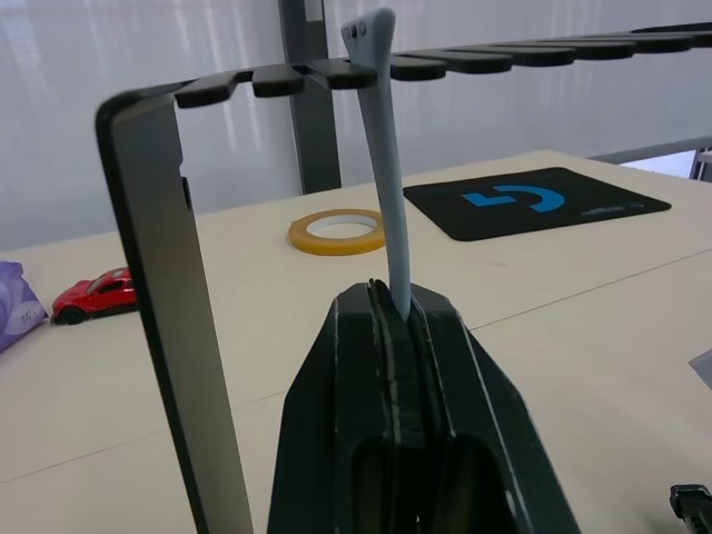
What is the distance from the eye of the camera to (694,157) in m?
1.070

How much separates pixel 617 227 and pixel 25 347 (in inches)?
20.88

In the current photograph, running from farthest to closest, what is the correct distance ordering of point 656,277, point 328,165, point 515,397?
1. point 328,165
2. point 656,277
3. point 515,397

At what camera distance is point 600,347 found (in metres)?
0.264

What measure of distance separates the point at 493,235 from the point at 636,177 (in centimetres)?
30.6

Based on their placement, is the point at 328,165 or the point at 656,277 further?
the point at 328,165

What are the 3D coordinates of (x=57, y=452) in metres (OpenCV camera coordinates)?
(-0.154, 0.096, 0.225)

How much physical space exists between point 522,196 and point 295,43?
1.459ft

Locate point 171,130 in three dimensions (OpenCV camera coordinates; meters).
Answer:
(-0.033, -0.025, 0.078)

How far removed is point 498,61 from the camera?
0.196 feet

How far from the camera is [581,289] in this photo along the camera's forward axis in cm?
32.8

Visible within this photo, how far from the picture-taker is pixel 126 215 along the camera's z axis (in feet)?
0.188

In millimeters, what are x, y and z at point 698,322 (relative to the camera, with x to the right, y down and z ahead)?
(224, 35, 279)

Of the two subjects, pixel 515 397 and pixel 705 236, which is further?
pixel 705 236

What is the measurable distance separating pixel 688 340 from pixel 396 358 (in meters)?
0.280

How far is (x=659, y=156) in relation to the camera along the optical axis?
1.023 meters

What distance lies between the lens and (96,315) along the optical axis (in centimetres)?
35.1

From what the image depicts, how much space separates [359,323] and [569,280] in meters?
0.320

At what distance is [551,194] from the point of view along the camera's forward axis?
54.1cm

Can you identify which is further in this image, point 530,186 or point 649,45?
point 530,186

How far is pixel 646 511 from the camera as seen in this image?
0.170 meters

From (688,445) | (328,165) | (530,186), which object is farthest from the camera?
(328,165)

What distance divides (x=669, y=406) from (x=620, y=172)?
499 mm
